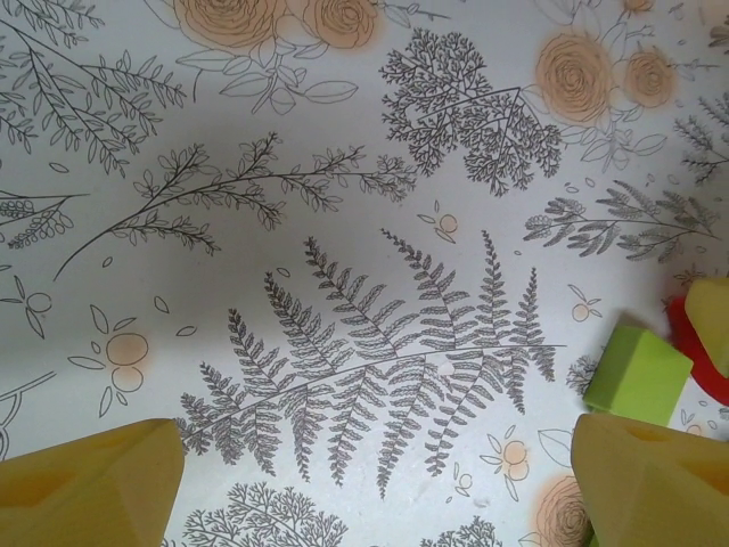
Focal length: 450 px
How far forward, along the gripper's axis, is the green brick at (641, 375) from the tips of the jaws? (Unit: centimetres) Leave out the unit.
7.8

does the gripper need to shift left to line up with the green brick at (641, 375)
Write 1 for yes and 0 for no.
0

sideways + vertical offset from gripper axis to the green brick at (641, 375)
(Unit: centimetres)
11.2 right, 4.6 down

